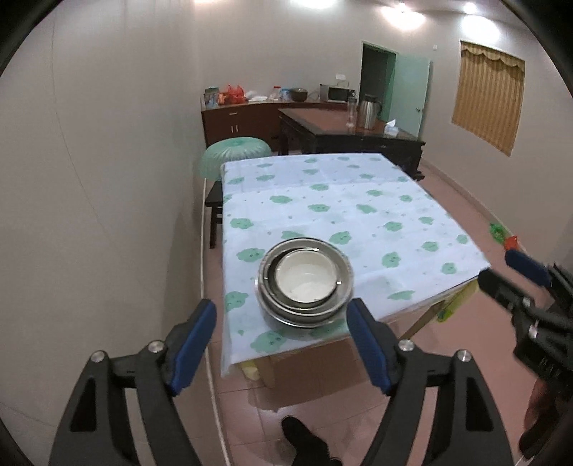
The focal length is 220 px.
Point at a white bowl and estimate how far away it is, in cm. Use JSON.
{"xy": [305, 274], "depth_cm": 37.7}
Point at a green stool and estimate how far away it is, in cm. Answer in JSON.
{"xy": [224, 151], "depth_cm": 144.9}
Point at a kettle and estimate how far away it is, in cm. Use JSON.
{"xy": [371, 105], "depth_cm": 121.9}
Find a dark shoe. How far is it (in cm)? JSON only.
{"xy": [297, 432], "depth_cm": 67.3}
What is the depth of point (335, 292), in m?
0.347
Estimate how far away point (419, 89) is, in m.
2.442
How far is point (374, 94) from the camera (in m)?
3.250
